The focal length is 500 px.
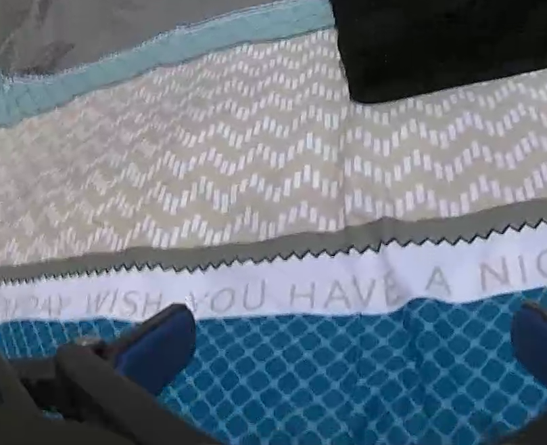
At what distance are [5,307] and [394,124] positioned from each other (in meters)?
0.340

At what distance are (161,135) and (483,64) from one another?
0.283 metres

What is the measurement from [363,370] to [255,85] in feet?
0.978

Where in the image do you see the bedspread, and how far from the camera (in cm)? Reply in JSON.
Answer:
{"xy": [280, 146], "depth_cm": 38.0}

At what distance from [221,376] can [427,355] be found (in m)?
0.110

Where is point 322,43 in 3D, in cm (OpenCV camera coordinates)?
(4.5, -17.3, 46.7)

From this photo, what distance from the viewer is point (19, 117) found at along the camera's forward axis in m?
0.641

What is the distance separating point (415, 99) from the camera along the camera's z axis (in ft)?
1.212

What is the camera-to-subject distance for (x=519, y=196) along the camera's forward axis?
27.1 centimetres

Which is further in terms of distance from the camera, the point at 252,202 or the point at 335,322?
the point at 252,202

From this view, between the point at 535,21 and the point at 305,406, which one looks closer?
the point at 305,406

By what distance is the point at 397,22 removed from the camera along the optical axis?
1.207ft

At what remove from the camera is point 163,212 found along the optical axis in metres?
0.374

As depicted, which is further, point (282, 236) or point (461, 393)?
point (282, 236)

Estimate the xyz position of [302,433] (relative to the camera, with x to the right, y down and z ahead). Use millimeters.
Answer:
(11, 101, 228)

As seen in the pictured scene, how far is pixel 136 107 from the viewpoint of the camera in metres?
0.508

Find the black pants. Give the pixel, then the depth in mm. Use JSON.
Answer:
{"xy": [489, 11], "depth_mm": 338}

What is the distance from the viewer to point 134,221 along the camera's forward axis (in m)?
0.377

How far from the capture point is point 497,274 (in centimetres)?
24.5
